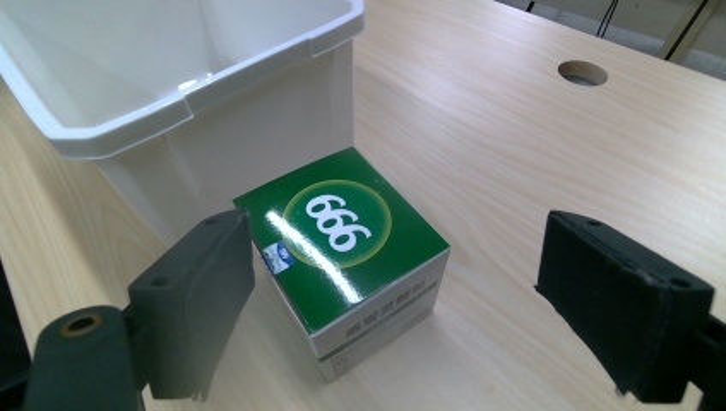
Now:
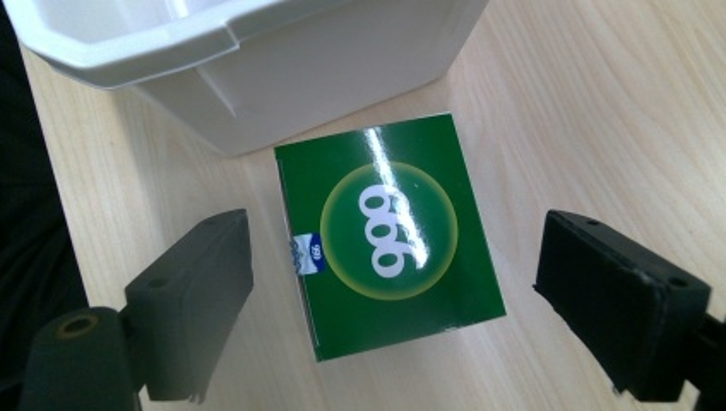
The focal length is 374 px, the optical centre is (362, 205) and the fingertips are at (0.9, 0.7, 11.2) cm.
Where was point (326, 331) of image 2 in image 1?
[309, 308]
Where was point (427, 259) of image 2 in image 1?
[372, 231]
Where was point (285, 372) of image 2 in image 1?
out of view
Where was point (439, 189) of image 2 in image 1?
[364, 186]
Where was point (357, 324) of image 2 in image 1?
[333, 292]
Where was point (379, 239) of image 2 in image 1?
[330, 229]
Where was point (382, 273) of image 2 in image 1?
[341, 249]
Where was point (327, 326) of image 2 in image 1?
[309, 303]
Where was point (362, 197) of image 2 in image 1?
[308, 207]
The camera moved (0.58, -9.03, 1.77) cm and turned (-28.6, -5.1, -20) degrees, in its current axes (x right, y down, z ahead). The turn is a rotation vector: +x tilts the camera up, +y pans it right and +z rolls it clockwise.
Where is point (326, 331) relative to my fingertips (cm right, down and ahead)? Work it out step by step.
Same point in image 1: (309, 308)
Lens distortion: small
Without the rotation = (309, 308) rotated by (28.6, 5.1, 20) degrees = (344, 102)
Disparity in y = 102 - 331 = -229 px
Pixels from centre = 102 - 205 = -103 px
Depth = (focal length × move down - pixels from centre × move ahead) / disparity = (374 × (-9.03) - (-103) × 1.77) / (-229) = (-3377.22 - (-182.31)) / (-229) = -3194.91 / (-229) = 14.0 cm
Right of the camera = (x - centre x) × depth / focal length = (326 - 362) × 14.0 / 374 = -1.3 cm
Down from the camera = (y - centre y) × depth / focal length = (331 - 205) × 14.0 / 374 = 4.7 cm
Offset = (right, down, depth) - fingertips = (-1.3, 4.7, 14.0) - (0.9, 0.7, 11.2) = (-2.2, 4.0, 2.8) cm
Between the fingers? no
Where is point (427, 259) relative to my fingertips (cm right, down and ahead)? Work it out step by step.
Same point in image 1: (372, 231)
Lens distortion: small
Without the rotation = (372, 231) rotated by (28.6, 5.1, 20) degrees = (433, 46)
Disparity in y = 46 - 259 = -213 px
Pixels from centre = 46 - 205 = -159 px
Depth = (focal length × move down - pixels from centre × move ahead) / disparity = (374 × (-9.03) - (-159) × 1.77) / (-213) = (-3377.22 - (-281.43)) / (-213) = -3095.79 / (-213) = 14.5 cm
Right of the camera = (x - centre x) × depth / focal length = (427 - 362) × 14.5 / 374 = 2.5 cm
Down from the camera = (y - centre y) × depth / focal length = (259 - 205) × 14.5 / 374 = 2.1 cm
Offset = (right, down, depth) - fingertips = (2.5, 2.1, 14.5) - (0.9, 0.7, 11.2) = (1.6, 1.4, 3.3) cm
Between the fingers? no
